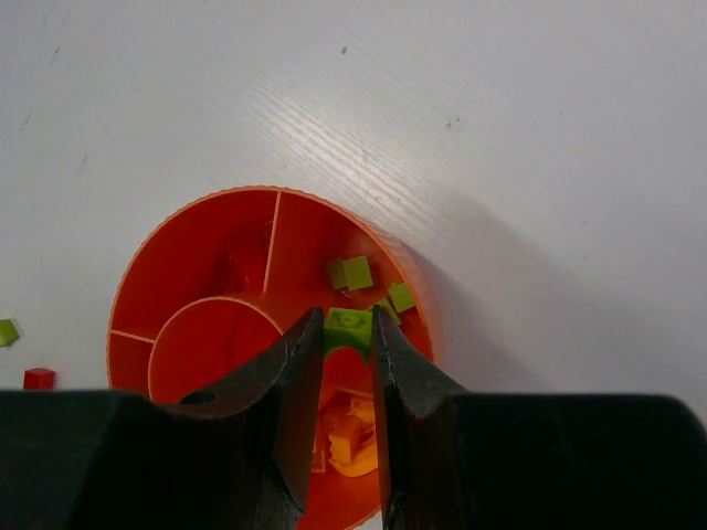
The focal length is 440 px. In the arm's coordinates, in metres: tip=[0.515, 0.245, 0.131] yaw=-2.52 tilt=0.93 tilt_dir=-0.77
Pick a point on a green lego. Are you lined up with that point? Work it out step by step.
Green lego: at (348, 326)
Going straight down, the gripper lands at: (346, 316)
Error right in the picture ≈ 0.001 m
Error up in the picture ≈ -0.003 m
Picture right, in the arm's axes = (cos(yaw), sin(yaw)) = (cos(-2.52), sin(-2.52)) = (-0.813, -0.582)
Picture up, in the arm's axes = (-sin(yaw), cos(yaw)) = (0.582, -0.813)
Move = error right · picture right + error up · picture up = 0.001 · (-0.813, -0.582) + (-0.003) · (0.582, -0.813) = (-0.003, 0.002) m
Goal = tip + move = (0.515, 0.245) + (-0.003, 0.002) = (0.512, 0.247) m
Length of the move = √((-0.003)² + 0.002²) = 0.004 m
Lined up (within 0.02 m)? 0.004 < 0.02, so yes
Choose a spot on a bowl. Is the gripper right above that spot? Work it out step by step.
Bowl: at (178, 237)
Going straight down, the gripper lands at: (346, 316)
Error right in the picture ≈ -0.089 m
Error up in the picture ≈ 0.032 m
Picture right, in the arm's axes = (cos(yaw), sin(yaw)) = (cos(-2.52), sin(-2.52)) = (-0.813, -0.582)
Picture up, in the arm's axes = (-sin(yaw), cos(yaw)) = (0.582, -0.813)
Move = error right · picture right + error up · picture up = -0.089 · (-0.813, -0.582) + 0.032 · (0.582, -0.813) = (0.091, 0.026) m
Goal = tip + move = (0.515, 0.245) + (0.091, 0.026) = (0.606, 0.271) m
Length of the move = √(0.091² + 0.026²) = 0.095 m
Lined up (within 0.02 m)? 0.095 ≥ 0.02, so no
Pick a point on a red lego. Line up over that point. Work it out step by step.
Red lego: at (39, 378)
Going straight down, the gripper lands at: (346, 316)
Error right in the picture ≈ -0.267 m
Error up in the picture ≈ -0.061 m
Picture right, in the arm's axes = (cos(yaw), sin(yaw)) = (cos(-2.52), sin(-2.52)) = (-0.813, -0.582)
Picture up, in the arm's axes = (-sin(yaw), cos(yaw)) = (0.582, -0.813)
Move = error right · picture right + error up · picture up = -0.267 · (-0.813, -0.582) + (-0.061) · (0.582, -0.813) = (0.182, 0.205) m
Goal = tip + move = (0.515, 0.245) + (0.182, 0.205) = (0.697, 0.450) m
Length of the move = √(0.182² + 0.205²) = 0.274 m
Lined up before the move (within 0.02 m)? 0.274 ≥ 0.02, so no
